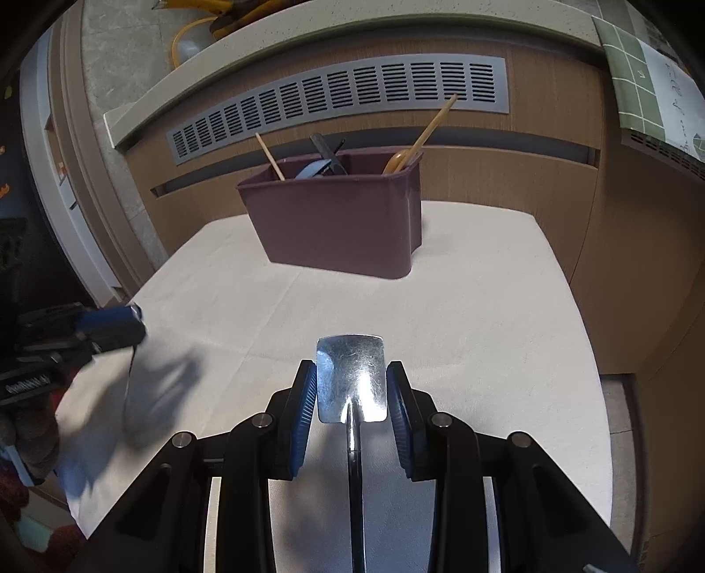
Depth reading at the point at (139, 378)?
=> Somewhere near 213 millimetres.
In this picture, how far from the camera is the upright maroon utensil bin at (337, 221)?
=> Estimated at 235 millimetres.
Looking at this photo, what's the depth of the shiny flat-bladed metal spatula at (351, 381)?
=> I'd say 112 millimetres.
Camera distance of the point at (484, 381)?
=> The depth is 162 millimetres.
